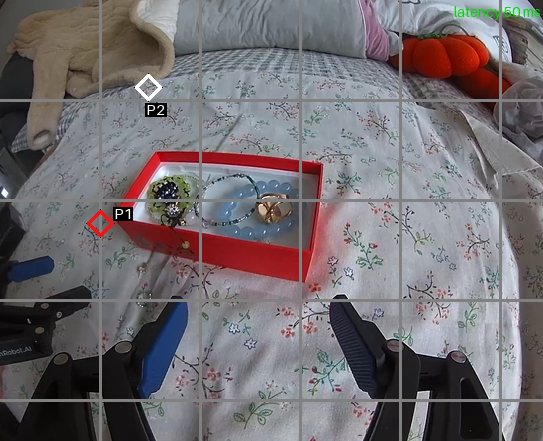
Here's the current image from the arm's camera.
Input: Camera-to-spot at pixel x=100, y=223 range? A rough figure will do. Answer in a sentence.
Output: The range from the camera to the spot at pixel x=100, y=223 is 0.25 meters.
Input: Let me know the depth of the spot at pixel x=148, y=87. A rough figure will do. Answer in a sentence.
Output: The distance from the camera to the spot at pixel x=148, y=87 is 0.41 meters.
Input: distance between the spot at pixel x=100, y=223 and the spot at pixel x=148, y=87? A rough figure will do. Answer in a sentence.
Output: The spot at pixel x=100, y=223 and the spot at pixel x=148, y=87 are 0.34 meters apart.
